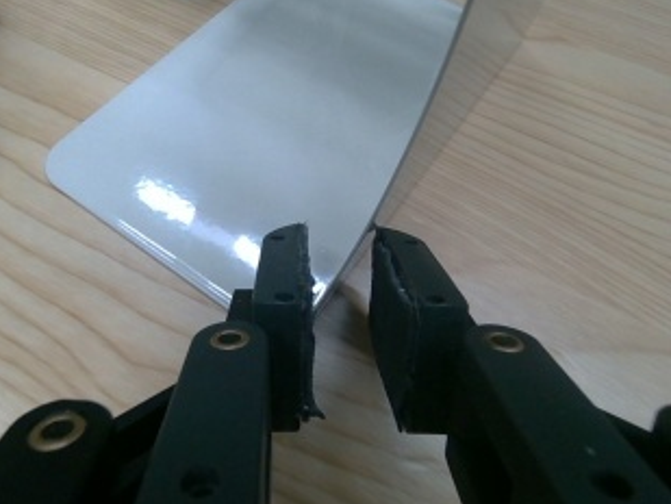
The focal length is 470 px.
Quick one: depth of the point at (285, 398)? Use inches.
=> About 3.0 inches.
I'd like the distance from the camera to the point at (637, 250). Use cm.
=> About 13.4 centimeters.
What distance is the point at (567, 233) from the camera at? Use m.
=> About 0.133 meters.
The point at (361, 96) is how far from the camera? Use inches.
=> About 5.6 inches.
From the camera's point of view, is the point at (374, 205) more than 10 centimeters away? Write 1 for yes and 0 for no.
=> 1
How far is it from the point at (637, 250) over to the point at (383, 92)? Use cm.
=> About 8.3 centimeters.
